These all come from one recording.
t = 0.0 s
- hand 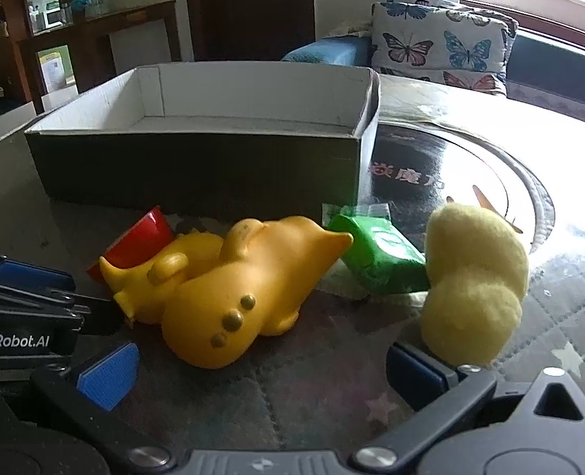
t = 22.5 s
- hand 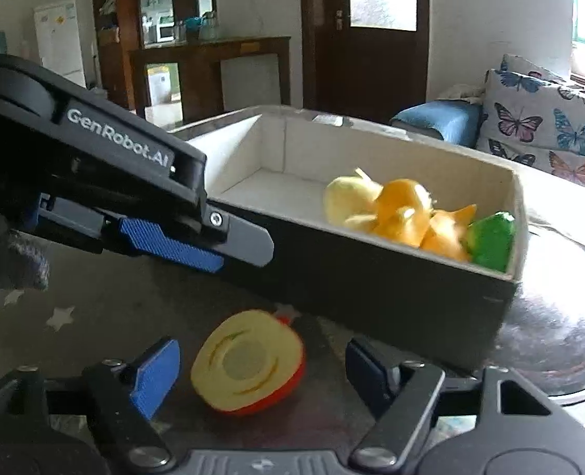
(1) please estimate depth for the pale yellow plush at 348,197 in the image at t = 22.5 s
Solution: 0.272 meters
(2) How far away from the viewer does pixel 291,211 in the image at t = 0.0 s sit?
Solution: 0.255 meters
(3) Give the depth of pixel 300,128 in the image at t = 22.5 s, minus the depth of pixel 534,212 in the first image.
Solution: 0.102 meters
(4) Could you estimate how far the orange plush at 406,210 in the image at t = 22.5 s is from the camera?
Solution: 0.219 meters
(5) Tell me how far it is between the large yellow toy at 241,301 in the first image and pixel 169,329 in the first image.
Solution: 0.032 meters
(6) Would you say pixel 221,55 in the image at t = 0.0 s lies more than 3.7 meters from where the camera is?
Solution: no
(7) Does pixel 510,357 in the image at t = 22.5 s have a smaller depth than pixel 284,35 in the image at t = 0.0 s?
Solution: yes
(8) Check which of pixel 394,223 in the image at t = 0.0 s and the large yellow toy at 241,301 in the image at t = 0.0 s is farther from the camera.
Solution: pixel 394,223 in the image at t = 0.0 s
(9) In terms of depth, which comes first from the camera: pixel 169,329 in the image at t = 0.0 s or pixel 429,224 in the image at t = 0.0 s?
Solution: pixel 169,329 in the image at t = 0.0 s
